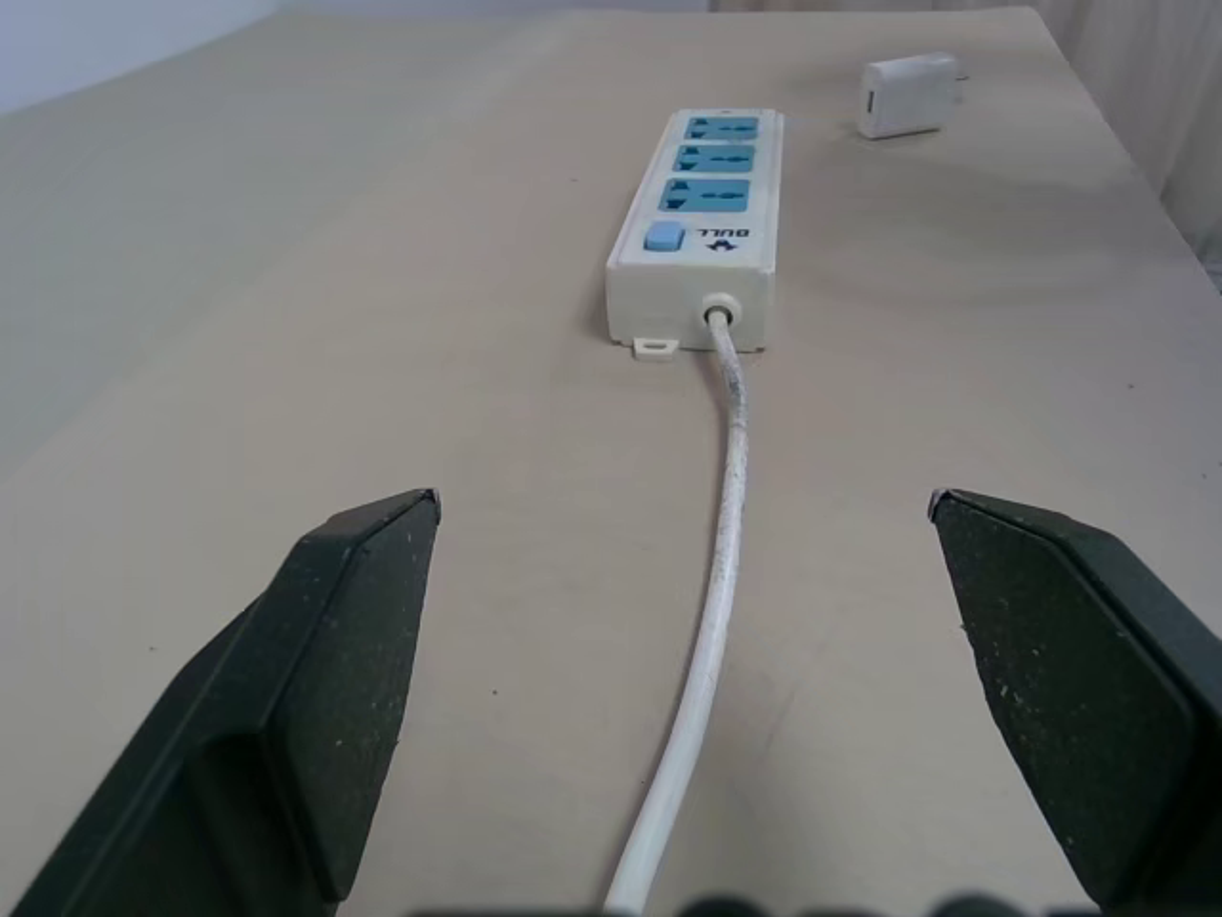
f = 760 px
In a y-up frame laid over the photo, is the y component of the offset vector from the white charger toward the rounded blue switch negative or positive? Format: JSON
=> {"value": "negative"}
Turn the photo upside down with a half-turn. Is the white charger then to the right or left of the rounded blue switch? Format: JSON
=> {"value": "left"}
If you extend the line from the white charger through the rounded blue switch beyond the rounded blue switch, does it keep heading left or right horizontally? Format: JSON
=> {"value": "left"}
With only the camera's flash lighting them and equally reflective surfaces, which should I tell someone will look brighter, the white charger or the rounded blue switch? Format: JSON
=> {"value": "the rounded blue switch"}
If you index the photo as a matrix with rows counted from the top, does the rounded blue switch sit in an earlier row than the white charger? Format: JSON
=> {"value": "no"}
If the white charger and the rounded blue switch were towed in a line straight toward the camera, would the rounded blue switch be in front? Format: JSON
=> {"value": "yes"}
